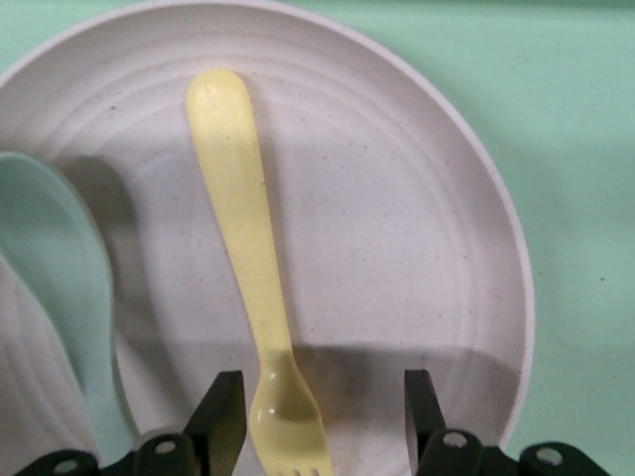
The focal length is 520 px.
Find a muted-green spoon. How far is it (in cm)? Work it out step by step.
Location: (36, 220)
Opposite edges: (1, 152), (122, 389)
Apparent size = sqrt((122 - 1)^2 + (389 - 152)^2) = 266 px
Real size: about 8.4 cm
Distance = focal length * real size / apparent size = 520 * 8.4 / 266 = 16.4 cm
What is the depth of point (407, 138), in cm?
17.3
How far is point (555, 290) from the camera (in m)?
0.179
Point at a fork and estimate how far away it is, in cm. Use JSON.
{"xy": [284, 420], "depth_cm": 17.4}
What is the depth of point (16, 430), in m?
0.181
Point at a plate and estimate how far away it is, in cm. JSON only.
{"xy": [403, 259], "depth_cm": 17.9}
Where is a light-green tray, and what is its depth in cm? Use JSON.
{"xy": [623, 103], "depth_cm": 17.0}
